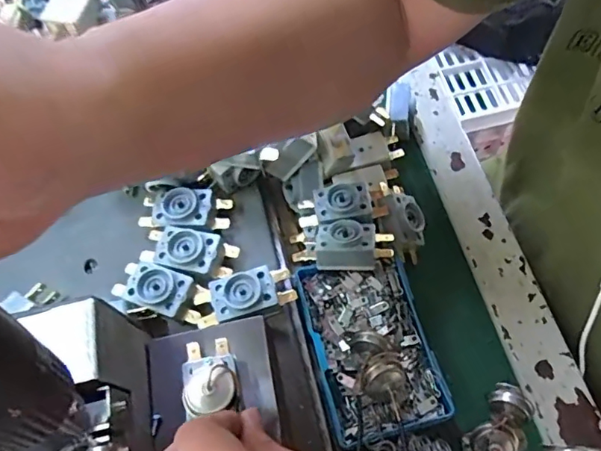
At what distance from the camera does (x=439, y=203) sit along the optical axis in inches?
14.36

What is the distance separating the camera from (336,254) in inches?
12.49

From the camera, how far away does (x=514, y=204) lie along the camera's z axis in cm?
39.8

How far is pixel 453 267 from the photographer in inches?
13.58

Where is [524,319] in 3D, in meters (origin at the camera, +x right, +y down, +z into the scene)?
(0.151, 0.063, 0.325)

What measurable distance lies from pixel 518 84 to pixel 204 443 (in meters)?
0.67

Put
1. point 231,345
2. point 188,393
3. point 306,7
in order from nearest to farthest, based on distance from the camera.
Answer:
point 306,7 < point 188,393 < point 231,345

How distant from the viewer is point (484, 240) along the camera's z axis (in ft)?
1.16

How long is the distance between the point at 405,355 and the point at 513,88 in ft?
1.72

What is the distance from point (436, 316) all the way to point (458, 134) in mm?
155

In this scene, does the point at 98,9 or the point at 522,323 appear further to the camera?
the point at 98,9

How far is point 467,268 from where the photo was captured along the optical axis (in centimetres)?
34.4

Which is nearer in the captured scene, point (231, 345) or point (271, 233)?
point (231, 345)

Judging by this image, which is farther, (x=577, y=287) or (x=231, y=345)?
(x=577, y=287)

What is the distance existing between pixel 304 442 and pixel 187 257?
13.0 cm

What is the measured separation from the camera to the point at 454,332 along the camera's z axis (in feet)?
1.06

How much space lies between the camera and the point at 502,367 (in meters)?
0.31

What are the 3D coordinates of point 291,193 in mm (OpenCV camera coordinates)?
(-6, -22, 363)

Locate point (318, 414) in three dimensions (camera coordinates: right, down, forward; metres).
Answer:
(0.011, 0.111, 0.291)

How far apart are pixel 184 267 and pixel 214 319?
3.8 cm

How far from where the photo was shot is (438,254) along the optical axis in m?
0.35

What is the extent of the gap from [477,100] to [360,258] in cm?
47.2

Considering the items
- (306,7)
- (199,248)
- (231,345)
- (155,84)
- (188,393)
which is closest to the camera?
(155,84)
